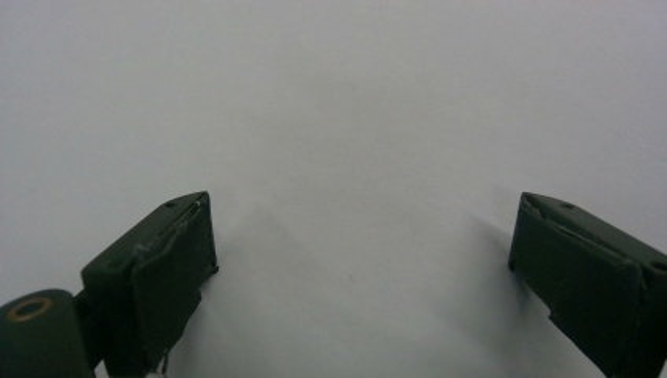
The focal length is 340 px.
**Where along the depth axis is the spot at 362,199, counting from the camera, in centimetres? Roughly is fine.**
11 centimetres

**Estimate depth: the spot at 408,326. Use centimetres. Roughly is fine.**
9 centimetres

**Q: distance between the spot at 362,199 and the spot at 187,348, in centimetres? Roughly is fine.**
7 centimetres

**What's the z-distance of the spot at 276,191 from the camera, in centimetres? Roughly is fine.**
11 centimetres

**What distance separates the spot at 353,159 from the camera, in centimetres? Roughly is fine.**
12 centimetres

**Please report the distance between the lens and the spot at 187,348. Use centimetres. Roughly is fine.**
9 centimetres

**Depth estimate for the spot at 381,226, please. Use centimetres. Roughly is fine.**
11 centimetres

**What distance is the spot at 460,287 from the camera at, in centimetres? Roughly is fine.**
10 centimetres

